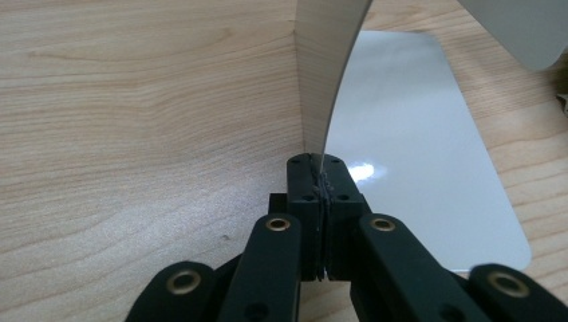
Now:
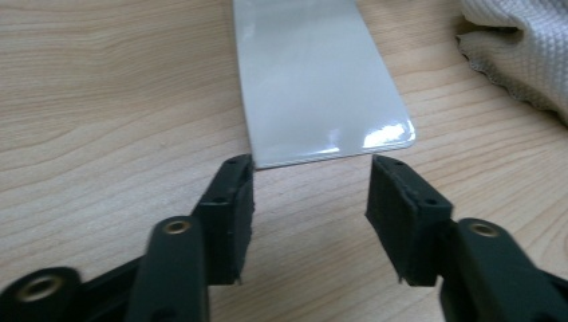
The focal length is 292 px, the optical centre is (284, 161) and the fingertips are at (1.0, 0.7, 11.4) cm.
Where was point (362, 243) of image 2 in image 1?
out of view
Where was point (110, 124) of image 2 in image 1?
[162, 206]
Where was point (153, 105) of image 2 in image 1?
[210, 182]
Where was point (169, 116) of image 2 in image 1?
[230, 197]
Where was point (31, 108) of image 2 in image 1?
[68, 183]
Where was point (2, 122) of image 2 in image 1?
[32, 203]
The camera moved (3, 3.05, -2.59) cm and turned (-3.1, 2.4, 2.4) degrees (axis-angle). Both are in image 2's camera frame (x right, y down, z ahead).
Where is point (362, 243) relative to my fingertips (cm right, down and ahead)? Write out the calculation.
Match in image 1: out of view, so can't triangulate
Estimated depth ≈ 11.9 cm
Right of the camera = (x - centre x) * depth / focal length = (362 - 284) * 11.9 / 292 = 3.2 cm
Down from the camera = (y - centre y) * depth / focal length = (243 - 161) * 11.9 / 292 = 3.3 cm
From the fingertips = (right, down, depth) - fingertips = (3.2, 3.3, 11.9) - (1.0, 0.7, 11.4) = (2.2, 2.6, 0.5) cm
Between the fingers? no
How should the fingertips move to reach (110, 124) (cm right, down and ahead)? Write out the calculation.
Match in image 1: (162, 206)
Lens distortion: small
Corrected for the turn = (162, 206) rotated by (3.1, -2.4, -2.4) degrees = (150, 196)
Disparity in y = 196 - 124 = 72 px
Pixels from centre = 196 - 161 = 35 px
Depth = (focal length * move down - pixels from centre * move ahead) / disparity = (292 * 3.05 - 35 * (-2.59)) / 72 = (890.6 - (-90.65)) / 72 = 981.25 / 72 = 13.6 cm
Right of the camera = (x - centre x) * depth / focal length = (110 - 284) * 13.6 / 292 = -8.1 cm
Down from the camera = (y - centre y) * depth / focal length = (124 - 161) * 13.6 / 292 = -1.7 cm
From the fingertips = (right, down, depth) - fingertips = (-8.1, -1.7, 13.6) - (1.0, 0.7, 11.4) = (-9.1, -2.4, 2.2) cm
Between the fingers? no
